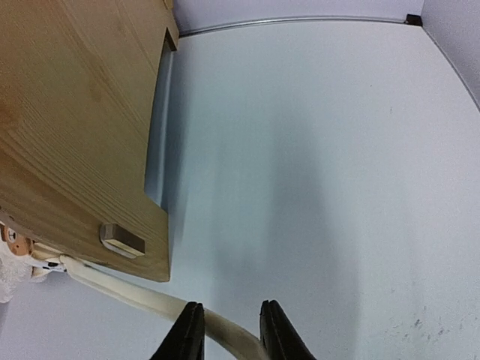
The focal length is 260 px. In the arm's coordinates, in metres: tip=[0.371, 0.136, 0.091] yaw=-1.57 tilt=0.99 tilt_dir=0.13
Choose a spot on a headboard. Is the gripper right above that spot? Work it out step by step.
Headboard: at (75, 112)
Going straight down, the gripper lands at: (233, 311)
Offset right in the picture: about -0.080 m
Offset up in the picture: about 0.091 m
Picture right, in the arm's axes = (cos(yaw), sin(yaw)) = (cos(-1.57), sin(-1.57)) = (0.001, -1.000)
Picture up, in the arm's axes = (-sin(yaw), cos(yaw)) = (1.000, 0.001)
Move = offset right * picture right + offset up * picture up = -0.080 * (0.001, -1.000) + 0.091 * (1.000, 0.001) = (0.091, 0.080) m
Target = tip + move = (0.371, 0.136) + (0.091, 0.080) = (0.462, 0.216) m
Distance to move = sqrt(0.091^2 + 0.080^2) = 0.121 m
Lined up (within 0.02 m)? 0.121 >= 0.02, so no
